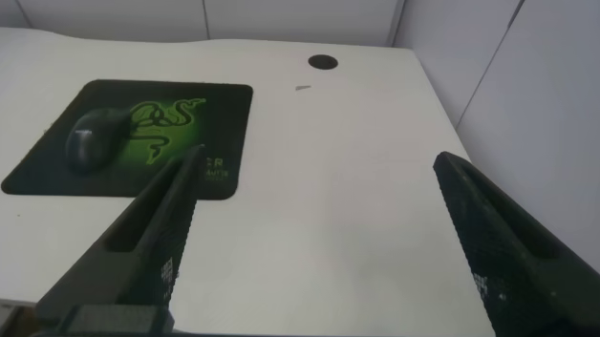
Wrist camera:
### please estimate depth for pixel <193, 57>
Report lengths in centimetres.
59.2cm.

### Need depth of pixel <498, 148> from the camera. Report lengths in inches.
16.2in.

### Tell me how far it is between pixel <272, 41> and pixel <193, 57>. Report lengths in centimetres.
17.0cm.

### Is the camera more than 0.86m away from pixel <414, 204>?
No.

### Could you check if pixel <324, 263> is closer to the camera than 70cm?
Yes.

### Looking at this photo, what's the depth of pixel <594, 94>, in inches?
11.2in.

